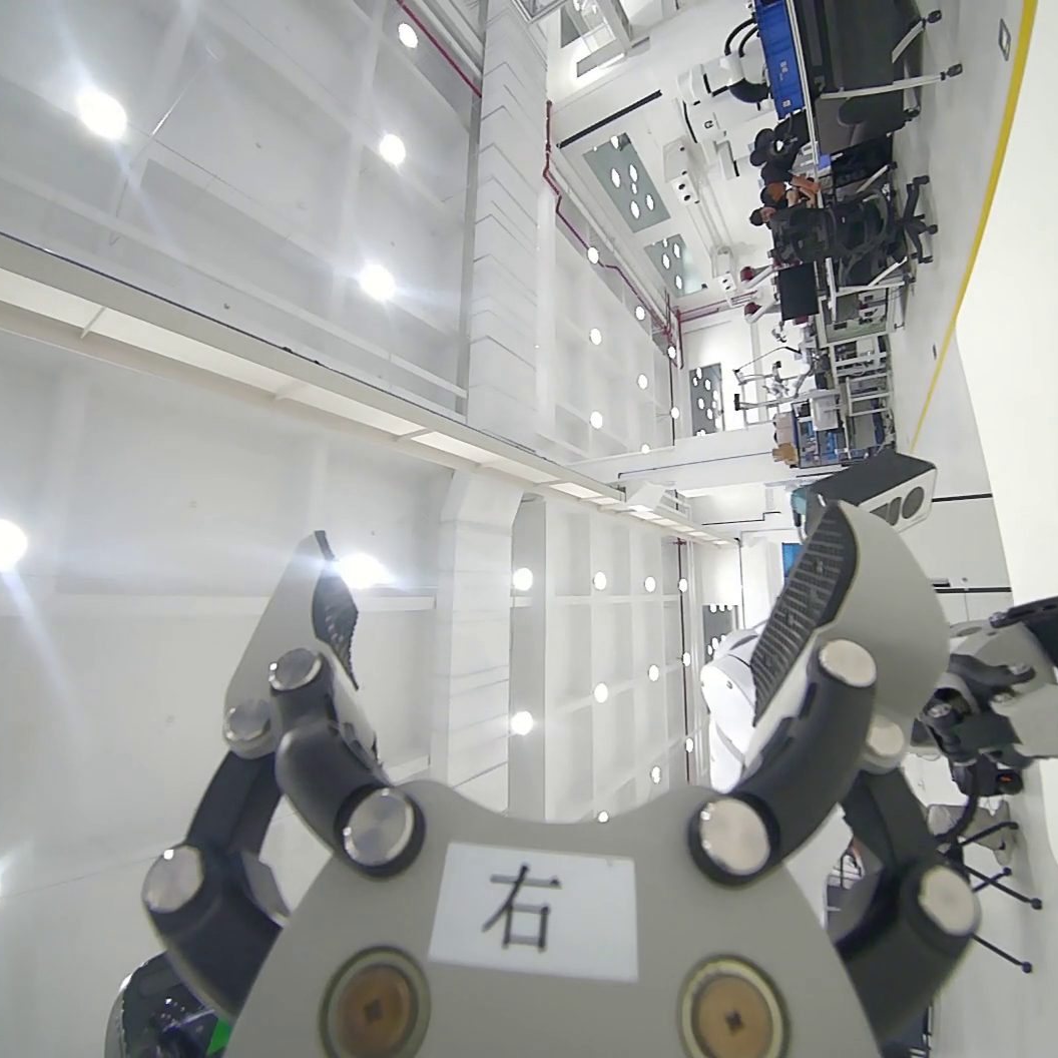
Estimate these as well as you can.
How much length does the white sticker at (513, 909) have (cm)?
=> approximately 2.2 centimetres
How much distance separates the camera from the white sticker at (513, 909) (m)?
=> approximately 0.051 metres
